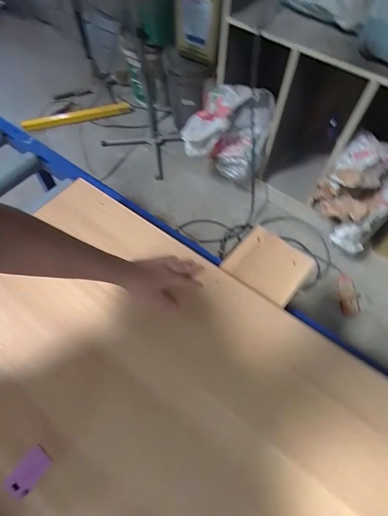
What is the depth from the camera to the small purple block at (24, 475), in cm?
46.1
